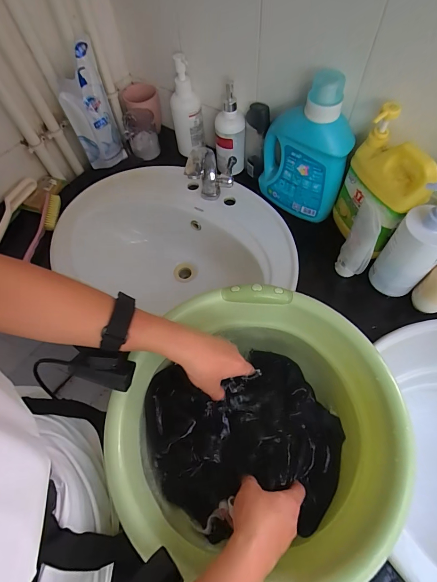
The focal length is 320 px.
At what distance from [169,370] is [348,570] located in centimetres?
30.0

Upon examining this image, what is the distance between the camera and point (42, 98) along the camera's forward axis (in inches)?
26.68

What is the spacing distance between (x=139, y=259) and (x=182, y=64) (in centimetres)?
44.5

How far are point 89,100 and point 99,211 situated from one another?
0.782 ft

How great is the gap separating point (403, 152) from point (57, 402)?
639mm

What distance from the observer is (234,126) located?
2.292 feet

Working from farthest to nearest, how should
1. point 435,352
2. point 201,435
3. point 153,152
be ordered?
1. point 153,152
2. point 435,352
3. point 201,435

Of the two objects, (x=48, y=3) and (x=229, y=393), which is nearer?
(x=229, y=393)

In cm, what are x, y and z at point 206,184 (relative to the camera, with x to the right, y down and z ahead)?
(-2.6, -24.1, 71.6)

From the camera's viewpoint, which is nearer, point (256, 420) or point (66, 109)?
point (256, 420)

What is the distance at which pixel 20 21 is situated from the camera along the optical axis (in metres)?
0.575

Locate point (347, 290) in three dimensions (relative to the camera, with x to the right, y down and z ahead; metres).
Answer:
(0.260, 0.000, 0.638)

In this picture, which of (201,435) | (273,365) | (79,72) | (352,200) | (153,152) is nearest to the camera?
(201,435)

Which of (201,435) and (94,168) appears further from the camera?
(94,168)

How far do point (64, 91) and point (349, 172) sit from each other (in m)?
0.592

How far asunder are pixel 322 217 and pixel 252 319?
0.333m

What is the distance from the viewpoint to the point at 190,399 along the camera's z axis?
1.438 ft

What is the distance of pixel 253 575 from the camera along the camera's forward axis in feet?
0.873

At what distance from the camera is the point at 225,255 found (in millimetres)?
796

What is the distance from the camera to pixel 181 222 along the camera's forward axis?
2.483 feet

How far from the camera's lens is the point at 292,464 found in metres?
0.410

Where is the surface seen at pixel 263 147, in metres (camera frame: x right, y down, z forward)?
(0.099, -0.318, 0.699)

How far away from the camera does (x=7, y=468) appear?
0.270 m
